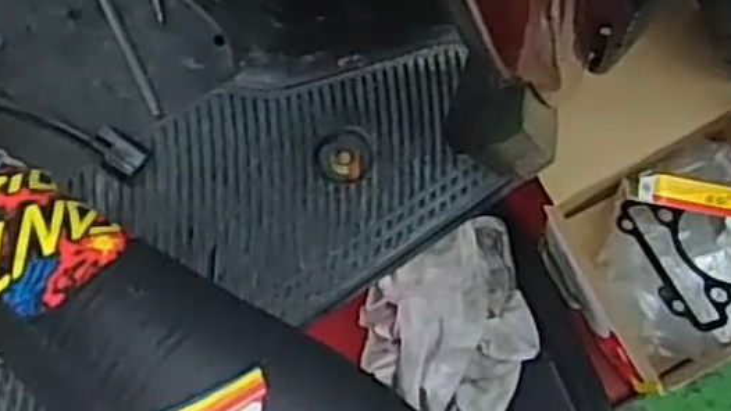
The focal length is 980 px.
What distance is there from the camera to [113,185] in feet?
1.593

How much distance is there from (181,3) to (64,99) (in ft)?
0.252

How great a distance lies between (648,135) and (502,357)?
17.2 centimetres

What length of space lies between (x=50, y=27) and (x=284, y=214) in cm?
15.6

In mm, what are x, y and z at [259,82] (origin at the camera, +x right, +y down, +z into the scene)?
(-55, -64, 504)

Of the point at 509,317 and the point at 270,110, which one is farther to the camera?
the point at 509,317

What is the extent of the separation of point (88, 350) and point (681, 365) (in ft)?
1.396

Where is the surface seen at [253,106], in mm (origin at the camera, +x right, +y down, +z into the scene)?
(-57, -51, 501)

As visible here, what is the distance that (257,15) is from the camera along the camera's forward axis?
19.20 inches

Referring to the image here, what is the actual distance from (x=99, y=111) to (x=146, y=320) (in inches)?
6.27

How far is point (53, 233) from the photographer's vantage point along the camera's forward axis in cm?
38.8

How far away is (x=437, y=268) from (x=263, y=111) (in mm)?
194

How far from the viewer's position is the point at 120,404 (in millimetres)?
371

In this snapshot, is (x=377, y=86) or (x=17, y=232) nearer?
(x=17, y=232)

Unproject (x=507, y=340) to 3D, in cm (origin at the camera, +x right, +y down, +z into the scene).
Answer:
(9.3, 8.7, 64.2)

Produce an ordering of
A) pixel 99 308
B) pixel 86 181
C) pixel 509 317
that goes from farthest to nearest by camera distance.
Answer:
pixel 509 317 → pixel 86 181 → pixel 99 308

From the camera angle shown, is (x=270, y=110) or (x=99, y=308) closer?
(x=99, y=308)

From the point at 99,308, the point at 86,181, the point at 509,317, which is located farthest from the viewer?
the point at 509,317

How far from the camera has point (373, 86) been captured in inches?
19.90

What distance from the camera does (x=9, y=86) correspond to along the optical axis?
49.7 centimetres

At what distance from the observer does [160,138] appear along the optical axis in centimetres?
49.4

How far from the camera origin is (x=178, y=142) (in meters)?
0.494

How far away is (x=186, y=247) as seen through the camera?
48.1cm
